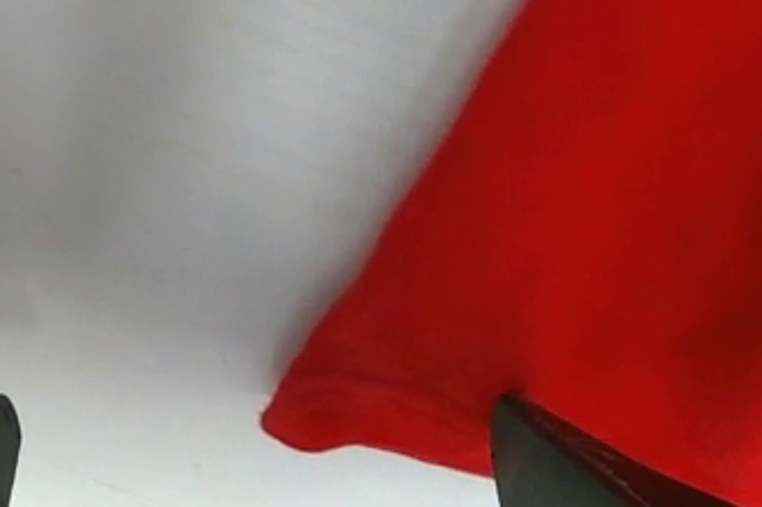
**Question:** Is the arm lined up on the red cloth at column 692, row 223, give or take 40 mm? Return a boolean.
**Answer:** false

